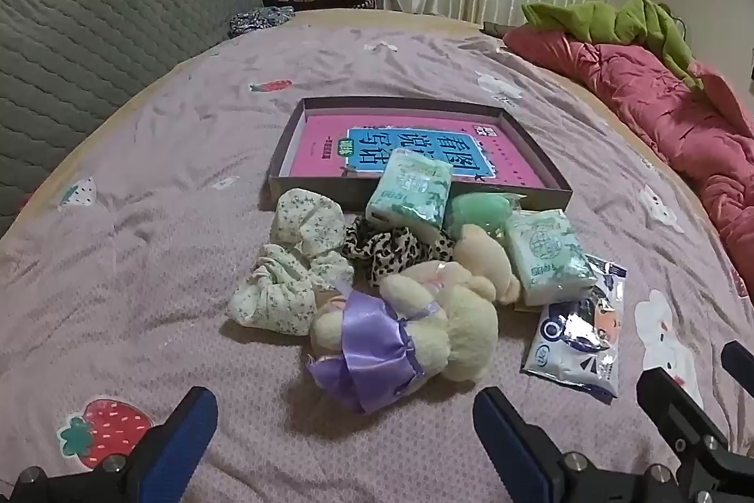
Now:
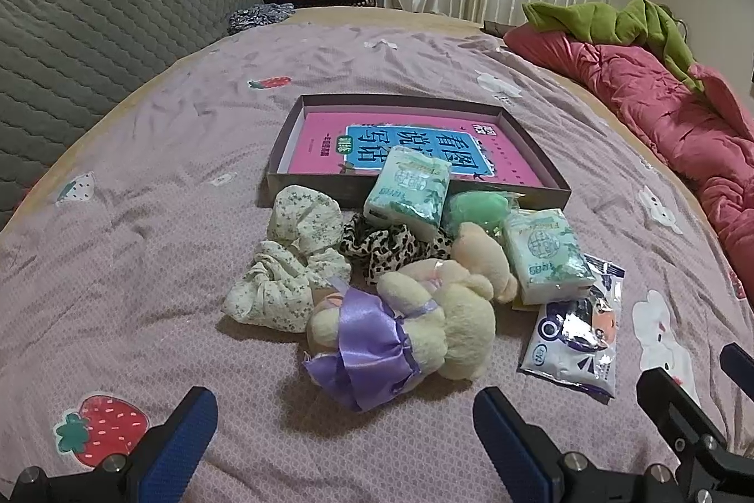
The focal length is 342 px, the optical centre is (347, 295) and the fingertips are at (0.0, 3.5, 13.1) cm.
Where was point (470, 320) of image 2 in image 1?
[472, 322]
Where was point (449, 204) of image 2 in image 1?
[451, 206]
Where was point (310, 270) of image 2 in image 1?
[313, 273]
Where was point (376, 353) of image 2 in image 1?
[380, 356]
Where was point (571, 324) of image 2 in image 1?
[573, 325]
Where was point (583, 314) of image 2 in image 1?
[585, 315]
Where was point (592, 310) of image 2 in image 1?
[594, 311]
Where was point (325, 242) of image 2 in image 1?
[327, 245]
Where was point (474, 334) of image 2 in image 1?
[476, 336]
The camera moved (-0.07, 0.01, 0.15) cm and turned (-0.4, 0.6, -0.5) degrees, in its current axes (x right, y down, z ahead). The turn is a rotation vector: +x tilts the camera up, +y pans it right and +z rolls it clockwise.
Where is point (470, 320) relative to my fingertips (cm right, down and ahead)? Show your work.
Same point in image 1: (472, 322)
Lens distortion: small
With the camera's turn undone = (472, 322) rotated by (0.4, -0.6, 0.5) degrees = (468, 321)
Parallax in x = 468 - 470 = -2 px, too small to triangulate
Estimated depth ≈ 17.2 cm
Right of the camera ≈ 6.5 cm
Down from the camera ≈ 1.3 cm
From the fingertips = (right, down, depth) - fingertips = (6.5, 1.3, 17.2) - (0.0, 3.5, 13.1) = (6.5, -2.2, 4.1) cm
Would the fingertips close on that exact spot? no
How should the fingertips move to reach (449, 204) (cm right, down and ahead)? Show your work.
Same point in image 1: (451, 206)
Lens distortion: small
With the camera's turn undone = (451, 206) rotated by (0.4, -0.6, 0.5) degrees = (448, 205)
Parallax in x = 448 - 449 = -1 px, too small to triangulate
Estimated depth ≈ 25.6 cm
Right of the camera ≈ 8.1 cm
Down from the camera ≈ -7.2 cm
From the fingertips = (right, down, depth) - fingertips = (8.1, -7.2, 25.6) - (0.0, 3.5, 13.1) = (8.1, -10.7, 12.5) cm
Would the fingertips close on that exact spot? no
